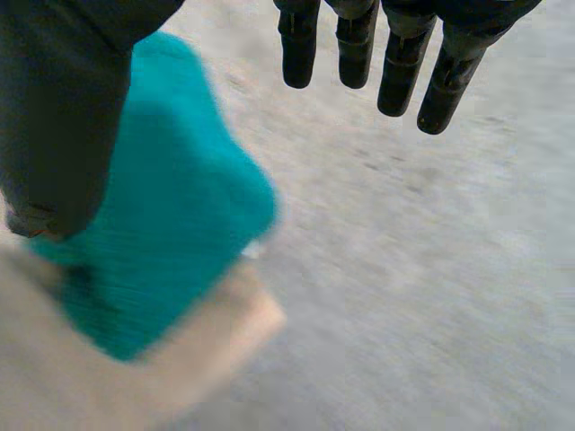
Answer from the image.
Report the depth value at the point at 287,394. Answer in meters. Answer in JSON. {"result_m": 0.658}
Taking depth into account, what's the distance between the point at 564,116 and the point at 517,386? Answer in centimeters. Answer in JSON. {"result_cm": 41.5}
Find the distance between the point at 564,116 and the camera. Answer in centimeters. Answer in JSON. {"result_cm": 46.9}
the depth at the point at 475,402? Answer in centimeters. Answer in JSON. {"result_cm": 57.8}
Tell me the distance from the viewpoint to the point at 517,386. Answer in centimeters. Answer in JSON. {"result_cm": 55.7}
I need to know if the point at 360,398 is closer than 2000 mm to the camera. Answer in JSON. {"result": true}
